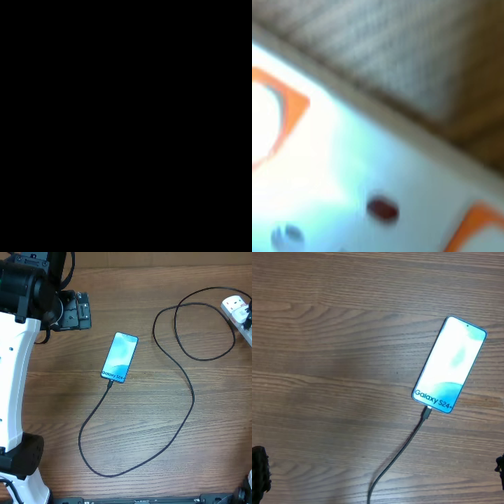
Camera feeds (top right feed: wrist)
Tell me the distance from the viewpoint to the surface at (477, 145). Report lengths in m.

0.105 m

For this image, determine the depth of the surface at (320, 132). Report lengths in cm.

8.9 cm

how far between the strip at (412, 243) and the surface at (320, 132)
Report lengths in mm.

29 mm

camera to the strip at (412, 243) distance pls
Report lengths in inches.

3.4 in

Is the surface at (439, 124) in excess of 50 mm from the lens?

yes

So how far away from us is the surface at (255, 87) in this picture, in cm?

9.1 cm

